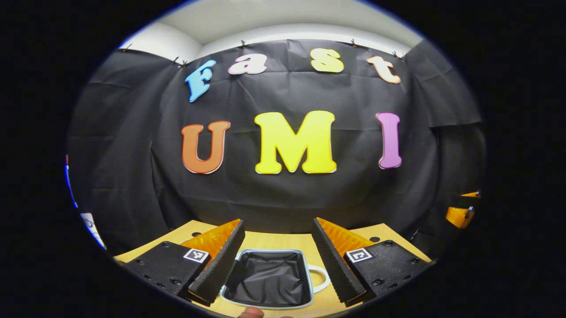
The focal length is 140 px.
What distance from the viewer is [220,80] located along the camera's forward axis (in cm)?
59.4

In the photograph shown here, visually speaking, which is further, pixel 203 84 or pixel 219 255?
pixel 203 84

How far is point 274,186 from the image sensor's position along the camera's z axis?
0.558 metres

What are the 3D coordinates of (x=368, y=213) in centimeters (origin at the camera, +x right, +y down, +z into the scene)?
(40.4, 28.2, 52.4)

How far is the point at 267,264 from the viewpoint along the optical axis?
0.346 meters

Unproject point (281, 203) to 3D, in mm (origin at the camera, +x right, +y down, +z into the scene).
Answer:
(-2, 203, 555)

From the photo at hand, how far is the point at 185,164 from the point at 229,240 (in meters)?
0.697

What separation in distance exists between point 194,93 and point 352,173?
37.27 inches

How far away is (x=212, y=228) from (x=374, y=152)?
871 mm

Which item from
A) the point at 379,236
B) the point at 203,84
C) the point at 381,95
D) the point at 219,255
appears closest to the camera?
the point at 219,255

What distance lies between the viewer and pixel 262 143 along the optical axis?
0.564m

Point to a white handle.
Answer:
(324, 278)

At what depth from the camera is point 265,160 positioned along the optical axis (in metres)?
0.563

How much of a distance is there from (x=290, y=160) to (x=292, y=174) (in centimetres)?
6.4

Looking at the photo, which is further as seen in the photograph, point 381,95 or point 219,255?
point 381,95

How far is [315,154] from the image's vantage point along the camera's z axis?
0.541 metres

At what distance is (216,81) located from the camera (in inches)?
23.49

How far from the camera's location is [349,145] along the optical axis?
52.9 cm
